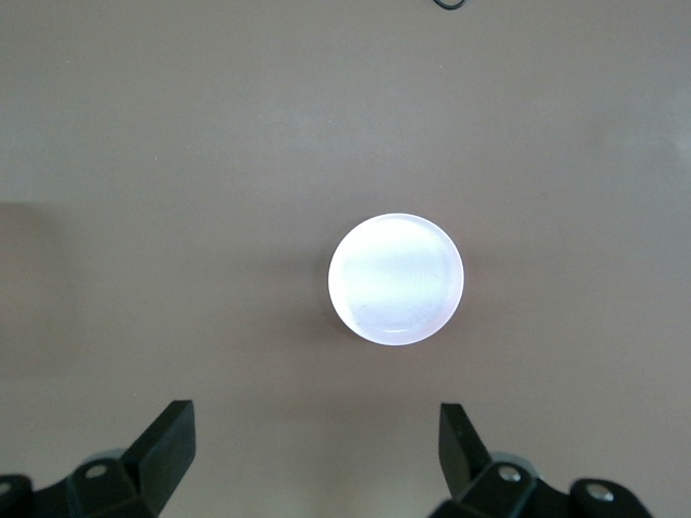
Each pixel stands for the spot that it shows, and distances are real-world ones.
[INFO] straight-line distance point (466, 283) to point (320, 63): 359 millimeters.
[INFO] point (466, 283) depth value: 591 millimeters.
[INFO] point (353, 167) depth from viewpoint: 566 millimeters.
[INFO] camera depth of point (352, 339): 607 millimeters.
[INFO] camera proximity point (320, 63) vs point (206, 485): Point (320, 63).
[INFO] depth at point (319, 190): 572 millimeters.
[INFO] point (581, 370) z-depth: 612 millimeters.
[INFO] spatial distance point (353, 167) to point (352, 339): 244 millimeters.
